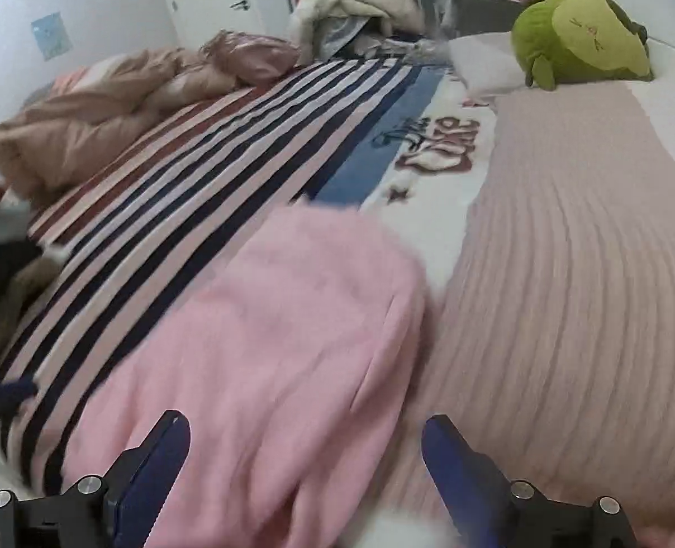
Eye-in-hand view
Ranking the point at 558,152 and the point at 182,389 by depth, the farther comes out as the point at 558,152.
The point at 317,535 sits 0.13 m from the camera.
From the viewpoint of this photo, the point at 297,76 is 0.97 m away.
In camera coordinates, the point at 53,212 has a depth of 0.58 m.
The range from the camera to the point at 343,180 is 0.43 m.
